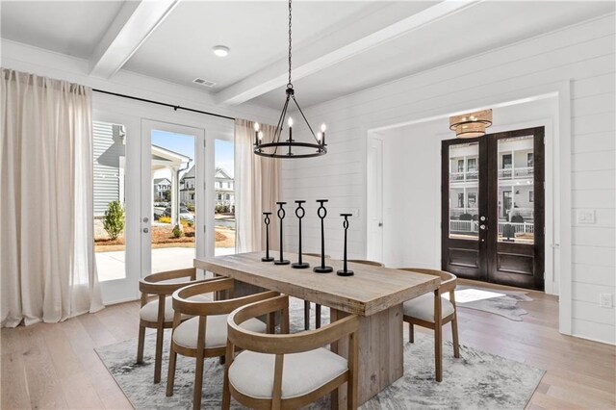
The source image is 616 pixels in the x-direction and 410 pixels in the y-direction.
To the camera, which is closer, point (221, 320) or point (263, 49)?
point (221, 320)

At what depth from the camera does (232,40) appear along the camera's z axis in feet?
10.9

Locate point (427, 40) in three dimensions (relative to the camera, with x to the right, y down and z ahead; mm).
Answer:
(1162, -1591, 3309)

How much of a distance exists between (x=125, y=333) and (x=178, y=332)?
150 centimetres

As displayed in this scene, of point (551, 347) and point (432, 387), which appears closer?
point (432, 387)

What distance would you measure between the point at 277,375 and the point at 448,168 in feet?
16.5

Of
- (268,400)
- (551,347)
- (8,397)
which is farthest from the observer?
(551,347)

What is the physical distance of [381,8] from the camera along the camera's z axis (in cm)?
280

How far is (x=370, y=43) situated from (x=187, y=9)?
1587 mm

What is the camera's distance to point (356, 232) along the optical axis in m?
4.86

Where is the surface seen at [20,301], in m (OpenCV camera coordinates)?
(-2.80, 0.94, 3.33)

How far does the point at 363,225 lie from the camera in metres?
4.77

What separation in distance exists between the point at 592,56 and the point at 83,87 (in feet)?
16.3

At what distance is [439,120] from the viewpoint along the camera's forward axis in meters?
5.61

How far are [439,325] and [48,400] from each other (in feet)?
8.22

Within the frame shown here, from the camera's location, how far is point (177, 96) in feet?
14.9

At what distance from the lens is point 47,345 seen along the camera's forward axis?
286 centimetres

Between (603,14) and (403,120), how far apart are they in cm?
198

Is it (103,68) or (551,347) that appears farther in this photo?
(103,68)

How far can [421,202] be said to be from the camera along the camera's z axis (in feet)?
19.3

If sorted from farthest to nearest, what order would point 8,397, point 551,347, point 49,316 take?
point 49,316, point 551,347, point 8,397

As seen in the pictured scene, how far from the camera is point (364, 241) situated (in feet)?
15.6

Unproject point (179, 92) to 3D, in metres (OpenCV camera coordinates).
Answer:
(-1.72, -1.50, 4.56)
